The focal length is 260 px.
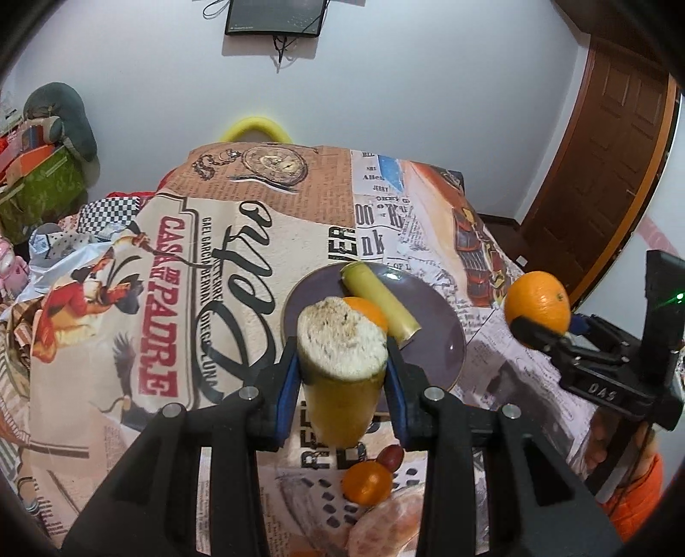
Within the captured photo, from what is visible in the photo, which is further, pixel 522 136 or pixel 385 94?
pixel 522 136

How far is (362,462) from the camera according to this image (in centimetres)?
16.1

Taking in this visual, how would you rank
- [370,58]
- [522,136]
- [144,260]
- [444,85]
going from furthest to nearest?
[522,136], [444,85], [370,58], [144,260]

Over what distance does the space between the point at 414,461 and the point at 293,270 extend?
249mm

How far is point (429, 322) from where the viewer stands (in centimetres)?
28.8

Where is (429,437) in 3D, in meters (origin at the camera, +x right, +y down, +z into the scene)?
(0.024, 0.046, 0.062)

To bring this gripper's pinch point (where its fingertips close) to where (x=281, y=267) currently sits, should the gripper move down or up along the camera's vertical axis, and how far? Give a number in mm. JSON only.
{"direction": "up", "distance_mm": 46}

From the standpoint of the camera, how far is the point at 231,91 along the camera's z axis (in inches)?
34.41

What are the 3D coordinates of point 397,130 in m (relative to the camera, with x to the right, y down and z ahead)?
(0.285, -0.767, 1.212)

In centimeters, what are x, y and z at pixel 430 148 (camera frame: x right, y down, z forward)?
(50.3, -73.0, 132.8)

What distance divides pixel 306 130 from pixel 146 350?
3.960 ft

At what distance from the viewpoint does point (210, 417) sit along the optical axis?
6.4cm

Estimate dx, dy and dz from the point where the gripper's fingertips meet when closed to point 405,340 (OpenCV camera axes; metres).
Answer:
(0.058, 0.026, 0.107)

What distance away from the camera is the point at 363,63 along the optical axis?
91.9 centimetres

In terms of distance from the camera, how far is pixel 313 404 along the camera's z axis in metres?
0.116

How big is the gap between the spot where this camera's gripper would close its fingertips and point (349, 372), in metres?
0.039

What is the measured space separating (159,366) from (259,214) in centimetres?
23.9

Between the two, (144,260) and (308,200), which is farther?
(308,200)

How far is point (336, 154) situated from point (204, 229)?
357 mm

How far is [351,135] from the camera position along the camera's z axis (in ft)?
3.893

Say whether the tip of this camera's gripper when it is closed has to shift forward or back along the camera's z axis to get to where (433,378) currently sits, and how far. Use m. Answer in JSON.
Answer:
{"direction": "forward", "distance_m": 0.102}

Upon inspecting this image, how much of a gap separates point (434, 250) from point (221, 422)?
39.7 centimetres

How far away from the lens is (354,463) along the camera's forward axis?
17.4 centimetres

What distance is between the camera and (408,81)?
39.94 inches

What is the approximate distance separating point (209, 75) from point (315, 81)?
19.06 inches

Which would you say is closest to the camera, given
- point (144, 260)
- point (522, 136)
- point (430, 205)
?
point (144, 260)

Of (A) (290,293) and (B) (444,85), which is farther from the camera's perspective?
(B) (444,85)
